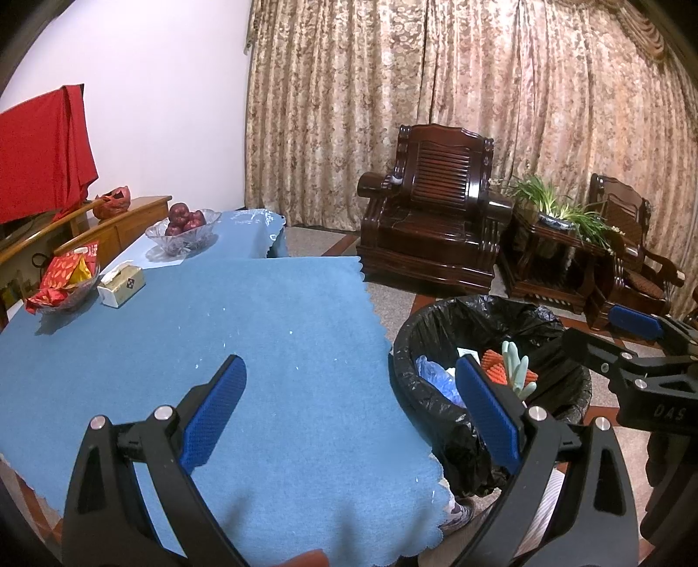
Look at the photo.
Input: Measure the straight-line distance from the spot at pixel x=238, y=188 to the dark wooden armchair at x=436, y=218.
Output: Just about 1.95 metres.
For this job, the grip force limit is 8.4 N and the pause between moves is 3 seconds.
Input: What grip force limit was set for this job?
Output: The grip force limit is 8.4 N.
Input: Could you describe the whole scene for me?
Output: A table with a blue cloth fills much of the view, with a red packet and a small box on its left side and a bowl of dark red fruit further back. To the right is a bin lined with black plastic, holding some items. Behind them are carved dark wooden chairs, a leafy plant on a stand and long floral curtains.
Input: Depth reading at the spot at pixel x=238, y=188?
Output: It's roughly 2.43 metres from the lens.
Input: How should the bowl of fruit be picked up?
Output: Gently, keeping it level.
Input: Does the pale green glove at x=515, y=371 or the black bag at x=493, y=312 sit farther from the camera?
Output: The black bag is the farther one.
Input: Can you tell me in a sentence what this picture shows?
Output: A pair of black gripper jaws with blue pads reaches over a blue-covered table beside a lined bin in a room with dark wooden chairs.
